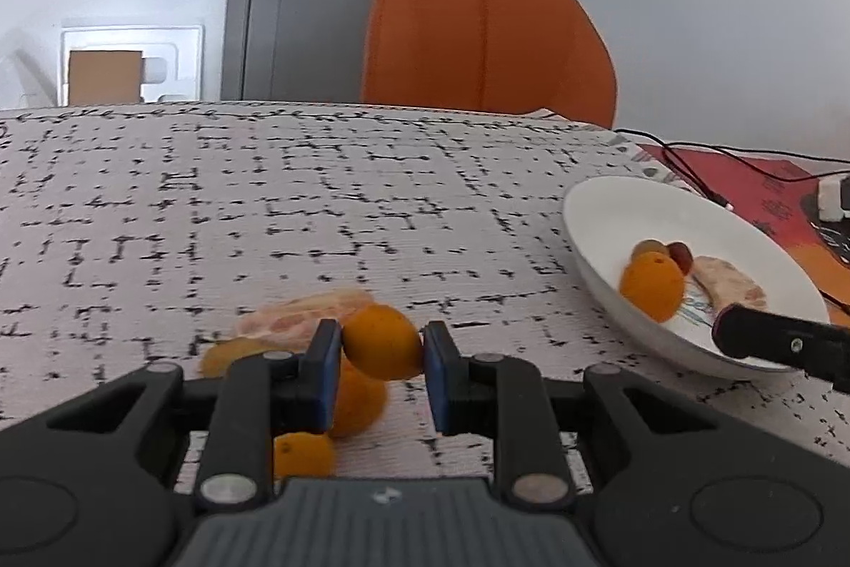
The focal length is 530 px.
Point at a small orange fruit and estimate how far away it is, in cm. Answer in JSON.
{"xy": [381, 341], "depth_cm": 13.9}
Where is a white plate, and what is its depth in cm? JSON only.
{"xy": [618, 211], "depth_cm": 35.4}
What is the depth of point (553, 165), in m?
0.456
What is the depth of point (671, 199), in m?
0.370
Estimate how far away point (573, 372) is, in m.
0.242
